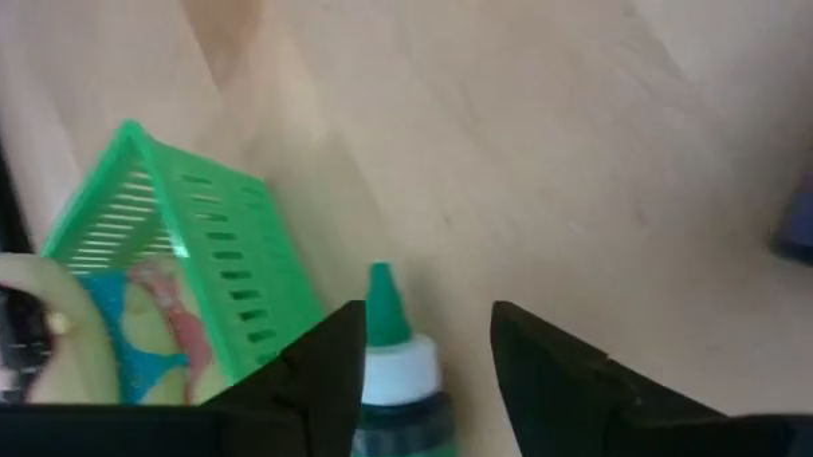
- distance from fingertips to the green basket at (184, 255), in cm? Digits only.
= 7.1
